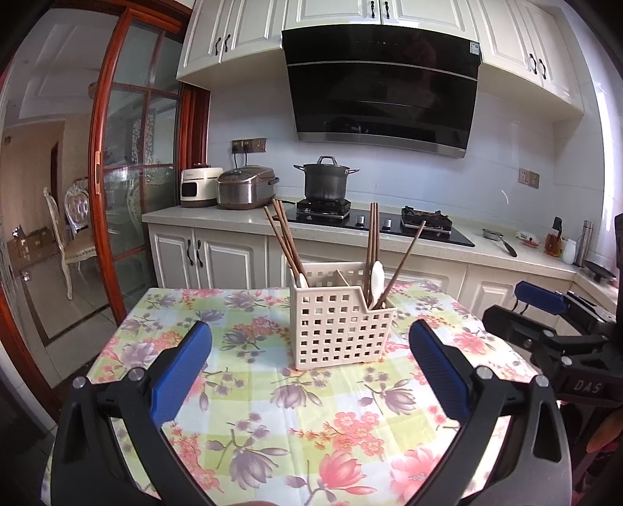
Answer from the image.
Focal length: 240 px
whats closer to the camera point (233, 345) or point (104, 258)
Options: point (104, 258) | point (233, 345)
point (233, 345)
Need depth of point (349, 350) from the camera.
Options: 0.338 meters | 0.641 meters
0.338 meters
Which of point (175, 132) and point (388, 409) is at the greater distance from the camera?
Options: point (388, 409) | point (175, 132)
point (175, 132)
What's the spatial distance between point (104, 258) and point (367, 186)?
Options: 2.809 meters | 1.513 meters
1.513 meters
